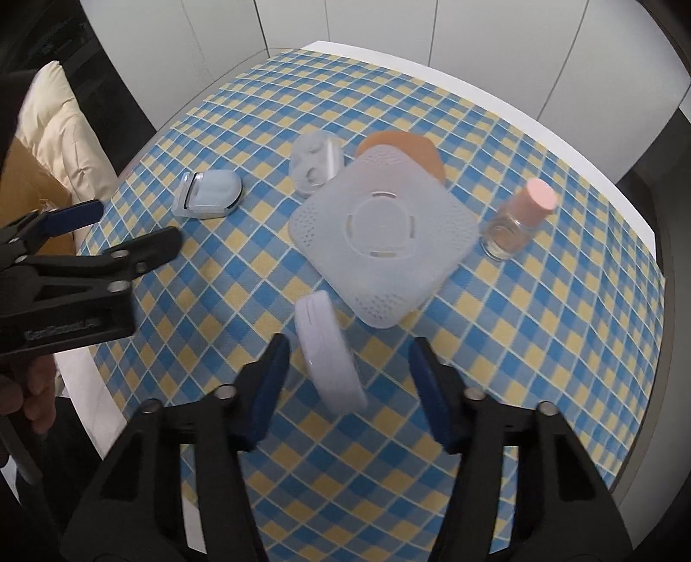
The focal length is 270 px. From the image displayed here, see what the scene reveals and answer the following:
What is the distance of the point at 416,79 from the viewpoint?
0.230m

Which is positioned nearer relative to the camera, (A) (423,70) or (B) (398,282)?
(B) (398,282)

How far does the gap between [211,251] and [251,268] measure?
37 millimetres

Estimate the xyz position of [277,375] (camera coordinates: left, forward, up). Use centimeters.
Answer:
(2.6, 9.4, -3.9)

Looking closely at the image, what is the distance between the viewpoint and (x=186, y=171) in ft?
0.659

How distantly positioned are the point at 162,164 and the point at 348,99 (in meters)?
0.200

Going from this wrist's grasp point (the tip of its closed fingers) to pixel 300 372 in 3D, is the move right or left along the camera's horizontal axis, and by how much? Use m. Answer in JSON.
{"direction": "left", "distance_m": 0.027}

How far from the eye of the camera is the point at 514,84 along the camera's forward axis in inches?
24.95

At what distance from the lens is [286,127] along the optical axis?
0.208 metres

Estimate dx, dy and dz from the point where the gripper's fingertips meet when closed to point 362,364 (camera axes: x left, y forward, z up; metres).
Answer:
(-0.007, 0.011, -0.014)

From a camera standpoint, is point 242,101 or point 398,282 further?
point 242,101

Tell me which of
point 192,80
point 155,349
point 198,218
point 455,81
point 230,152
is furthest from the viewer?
point 192,80

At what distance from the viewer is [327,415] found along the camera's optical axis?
131mm

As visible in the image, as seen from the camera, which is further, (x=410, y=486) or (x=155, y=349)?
(x=155, y=349)

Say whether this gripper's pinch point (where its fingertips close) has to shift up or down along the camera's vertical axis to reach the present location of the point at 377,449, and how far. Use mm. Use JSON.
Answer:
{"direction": "down", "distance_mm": 61}

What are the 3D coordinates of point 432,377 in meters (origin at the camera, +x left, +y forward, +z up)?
(-0.030, 0.085, -0.037)

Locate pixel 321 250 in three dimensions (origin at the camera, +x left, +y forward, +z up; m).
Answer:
(0.013, 0.134, 0.011)

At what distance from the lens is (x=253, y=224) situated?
0.175 m

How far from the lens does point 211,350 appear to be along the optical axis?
14.6 centimetres

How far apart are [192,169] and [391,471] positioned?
10.90 inches

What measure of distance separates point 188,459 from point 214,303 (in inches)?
4.41

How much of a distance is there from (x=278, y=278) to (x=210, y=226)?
72 millimetres

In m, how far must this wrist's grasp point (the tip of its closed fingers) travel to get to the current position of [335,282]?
0.032

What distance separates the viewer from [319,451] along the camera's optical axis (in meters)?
0.124

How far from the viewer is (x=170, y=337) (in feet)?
0.492

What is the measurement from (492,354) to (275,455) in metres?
0.141

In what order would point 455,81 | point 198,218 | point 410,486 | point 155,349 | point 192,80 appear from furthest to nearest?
1. point 192,80
2. point 455,81
3. point 198,218
4. point 155,349
5. point 410,486
